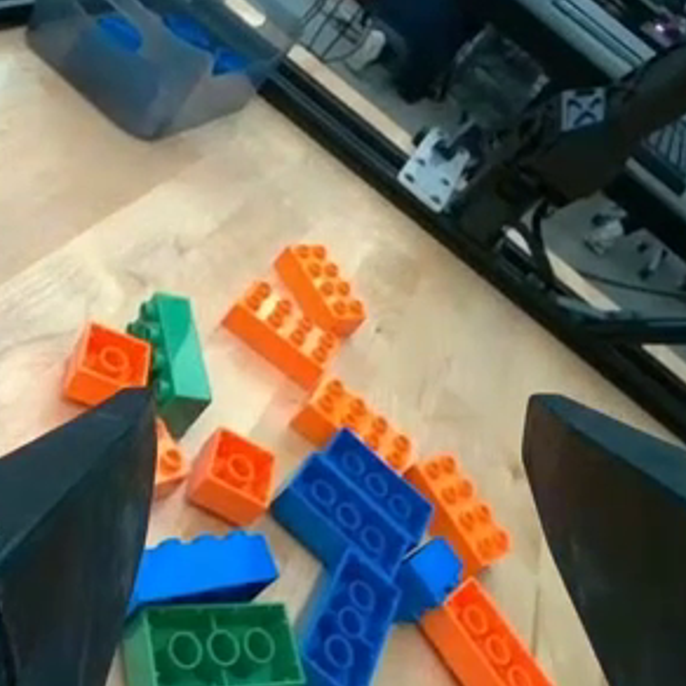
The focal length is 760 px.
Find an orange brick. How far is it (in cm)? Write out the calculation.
Location: (231, 468)
Edges: (216, 515), (252, 443)
Size in the image = √((252 - 216)² + (515 - 443)²) = 80 px
Real size ≈ 3.7 cm
Distance = focal length × real size / size in the image = 760 × 3.7 / 80 = 35.1 cm
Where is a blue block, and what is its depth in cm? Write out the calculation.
Location: (210, 569)
Edges: (196, 538), (203, 603)
Size in the image = √((203 - 196)² + (603 - 538)²) = 65 px
Real size ≈ 2.4 cm
Distance = focal length × real size / size in the image = 760 × 2.4 / 65 = 28.1 cm
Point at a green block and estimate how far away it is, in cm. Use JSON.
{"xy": [210, 654], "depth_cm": 27.7}
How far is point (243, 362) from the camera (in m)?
0.432
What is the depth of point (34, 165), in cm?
44.9
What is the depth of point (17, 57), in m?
0.520
